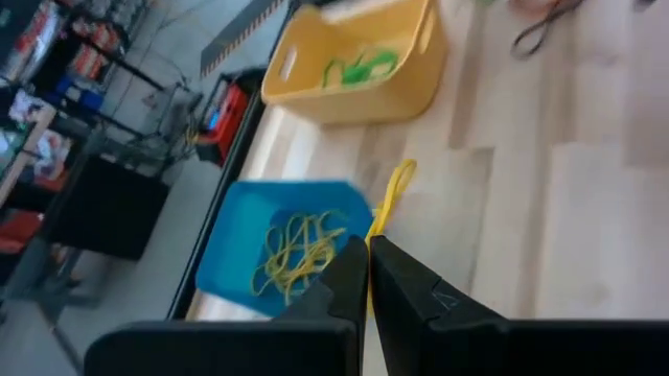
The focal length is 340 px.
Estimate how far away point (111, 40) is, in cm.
279.9
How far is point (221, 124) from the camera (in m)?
1.626
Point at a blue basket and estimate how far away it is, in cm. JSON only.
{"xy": [258, 207], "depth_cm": 41.2}
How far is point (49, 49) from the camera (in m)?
2.334
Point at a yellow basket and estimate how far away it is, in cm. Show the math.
Pixel: (400, 27)
Edge pixels: (269, 67), (445, 58)
Apparent size = √((445 - 269)² + (67 - 58)²) = 176 px
True size ≈ 21.3 cm
Distance from the camera = focal length × true size / apparent size = 340 × 21.3 / 176 = 41.1 cm
